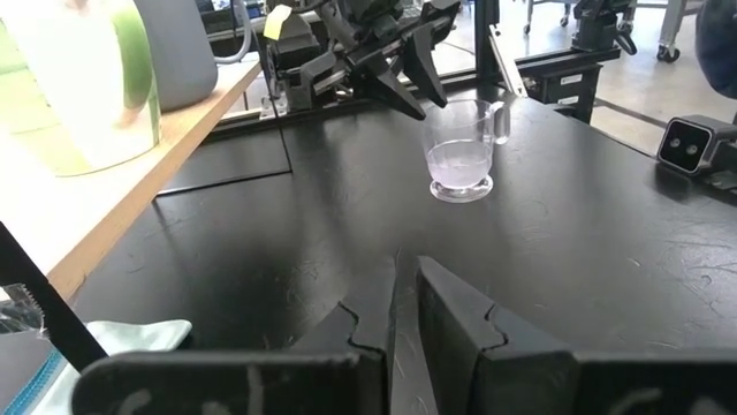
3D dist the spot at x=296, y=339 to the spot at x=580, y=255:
22.2 centimetres
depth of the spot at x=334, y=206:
40.5 centimetres
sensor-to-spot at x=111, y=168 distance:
18.3 centimetres
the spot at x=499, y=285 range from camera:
27.2 centimetres
